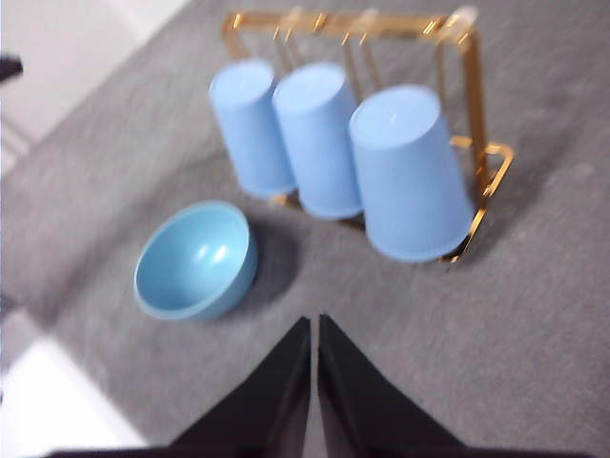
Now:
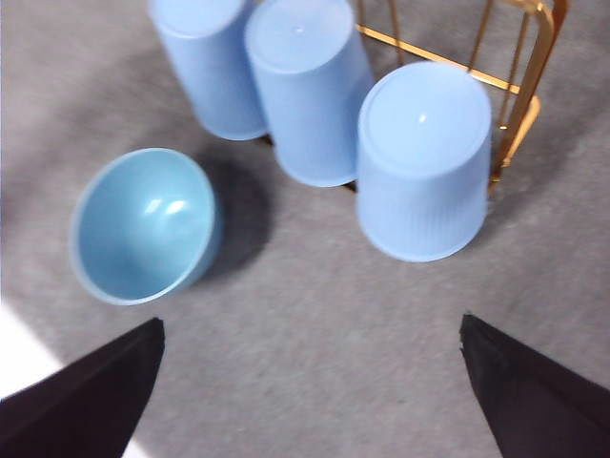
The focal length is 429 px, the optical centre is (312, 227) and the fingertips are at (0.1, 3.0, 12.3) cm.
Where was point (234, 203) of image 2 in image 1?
[268, 252]
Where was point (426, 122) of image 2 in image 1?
[396, 116]
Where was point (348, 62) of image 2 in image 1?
[343, 103]
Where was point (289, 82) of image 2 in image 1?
[303, 119]
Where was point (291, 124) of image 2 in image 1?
[307, 156]
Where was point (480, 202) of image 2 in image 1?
[462, 199]
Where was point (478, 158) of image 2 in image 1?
[436, 132]
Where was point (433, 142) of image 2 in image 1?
[402, 125]
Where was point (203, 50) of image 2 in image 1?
[245, 112]
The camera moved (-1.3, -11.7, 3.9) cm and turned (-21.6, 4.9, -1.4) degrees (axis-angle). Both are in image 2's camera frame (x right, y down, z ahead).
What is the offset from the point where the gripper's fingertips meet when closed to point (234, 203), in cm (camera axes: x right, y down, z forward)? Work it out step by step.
Same point in image 1: (268, 252)
Lens distortion: small
With the camera's turn undone = (268, 252) rotated by (21.6, -4.9, 1.4) degrees = (228, 83)
Shift in y = 83 - 203 = -120 px
Pixels from centre = 83 - 227 = -144 px
Depth = (focal length · move down - pixels from centre · move ahead) / shift = (429 · (-11.7) - (-144) · 3.9) / (-120) = (-5019.3 - (-561.6)) / (-120) = -4457.7 / (-120) = 37.1 cm
Right of the camera = (x - centre x) · depth / focal length = (234 - 312) · 37.1 / 429 = -6.7 cm
Down from the camera = (y - centre y) · depth / focal length = (203 - 227) · 37.1 / 429 = -2.1 cm
From the fingertips = (right, down, depth) - fingertips = (-6.7, -2.1, 37.1) - (0.1, 3.0, 12.3) = (-6.8, -5.1, 24.8) cm
Between the fingers? no
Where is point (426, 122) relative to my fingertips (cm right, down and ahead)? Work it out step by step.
Same point in image 1: (396, 116)
Lens distortion: small
With the camera's turn undone = (396, 116) rotated by (21.6, -4.9, 1.4) degrees = (376, -80)
Shift in y = -80 - 122 = -202 px
Pixels from centre = -80 - 227 = -307 px
Depth = (focal length · move down - pixels from centre · move ahead) / shift = (429 · (-11.7) - (-307) · 3.9) / (-202) = (-5019.3 - (-1197.3)) / (-202) = -3822 / (-202) = 18.9 cm
Right of the camera = (x - centre x) · depth / focal length = (426 - 312) · 18.9 / 429 = 5.0 cm
Down from the camera = (y - centre y) · depth / focal length = (122 - 227) · 18.9 / 429 = -4.6 cm
From the fingertips = (right, down, depth) - fingertips = (5.0, -4.6, 18.9) - (0.1, 3.0, 12.3) = (4.9, -7.6, 6.6) cm
Between the fingers? no
